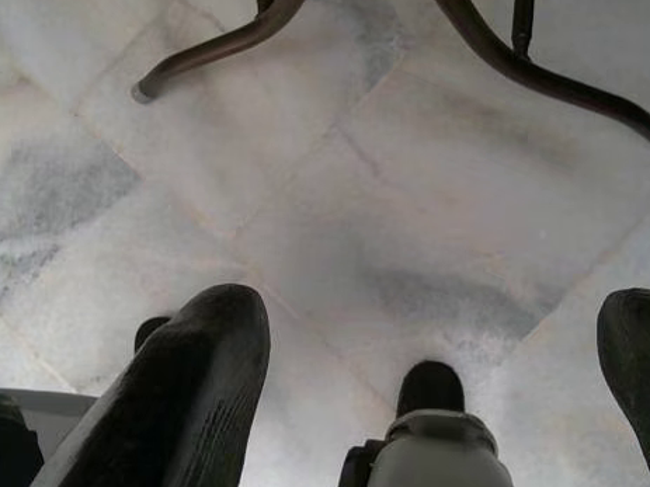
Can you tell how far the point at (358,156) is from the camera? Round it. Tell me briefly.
Somewhere near 26 inches.

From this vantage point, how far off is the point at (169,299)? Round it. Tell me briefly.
Somewhere near 27 inches.

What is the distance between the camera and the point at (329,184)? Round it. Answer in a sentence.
That's 26 inches.

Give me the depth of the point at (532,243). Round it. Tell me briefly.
Approximately 24 inches.

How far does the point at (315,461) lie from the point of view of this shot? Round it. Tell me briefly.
24 inches from the camera.

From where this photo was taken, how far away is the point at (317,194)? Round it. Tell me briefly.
Depth: 26 inches.

